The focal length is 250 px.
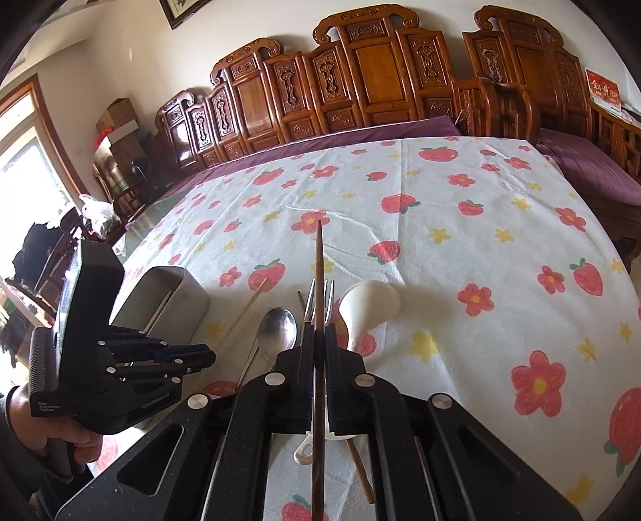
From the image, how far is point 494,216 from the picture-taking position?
0.245 metres

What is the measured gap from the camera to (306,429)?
67mm

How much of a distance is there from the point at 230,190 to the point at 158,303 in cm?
35.9

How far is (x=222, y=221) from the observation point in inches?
17.92

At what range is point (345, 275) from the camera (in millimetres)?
257

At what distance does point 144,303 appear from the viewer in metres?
0.303

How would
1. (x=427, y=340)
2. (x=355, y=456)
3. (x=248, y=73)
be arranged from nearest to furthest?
(x=355, y=456) → (x=427, y=340) → (x=248, y=73)

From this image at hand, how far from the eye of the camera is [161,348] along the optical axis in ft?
0.596

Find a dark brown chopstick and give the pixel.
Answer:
[319, 265]

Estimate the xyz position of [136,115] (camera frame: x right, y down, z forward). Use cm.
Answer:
(-160.1, -136.2, 139.2)

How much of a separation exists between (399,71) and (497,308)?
114.9 centimetres

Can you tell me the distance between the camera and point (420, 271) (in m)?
0.230

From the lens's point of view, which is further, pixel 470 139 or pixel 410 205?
pixel 470 139

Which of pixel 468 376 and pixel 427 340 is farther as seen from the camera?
pixel 427 340

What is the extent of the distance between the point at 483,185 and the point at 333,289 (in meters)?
0.275

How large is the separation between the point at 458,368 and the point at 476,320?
0.046 metres

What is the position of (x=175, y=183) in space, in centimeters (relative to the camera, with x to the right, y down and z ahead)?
(-112.1, -68.1, 160.6)

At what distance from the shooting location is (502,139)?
38.7cm
